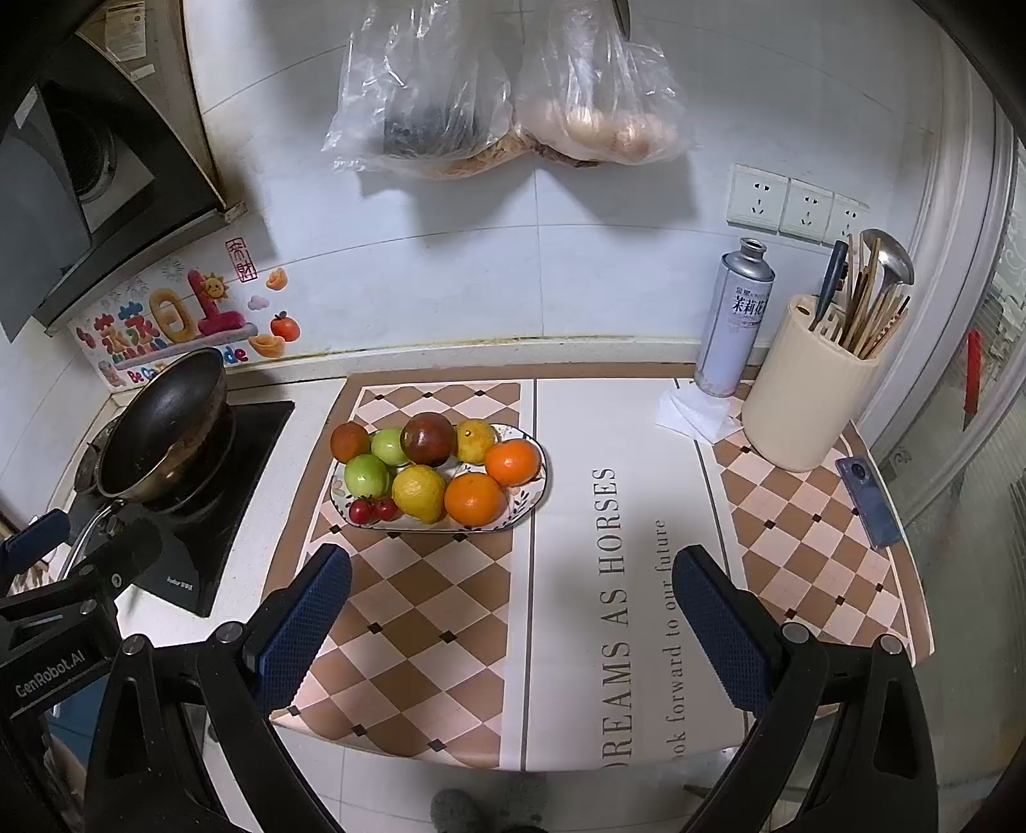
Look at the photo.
Planning a pinch grasp on the orange at column 475, row 498: how wide is it? A rough figure will do. Answer: 6 cm
I'd like the distance from the camera to the orange at column 475, row 498. A rough figure will do. Answer: 42 cm
Tell me the distance from the viewpoint to the cream utensil holder. A rough figure will do. Answer: 37 cm
Determine the distance from the patterned oval plate at column 521, row 498 to the cream utensil holder at column 810, row 386. A rough figure will do. Answer: 38 cm
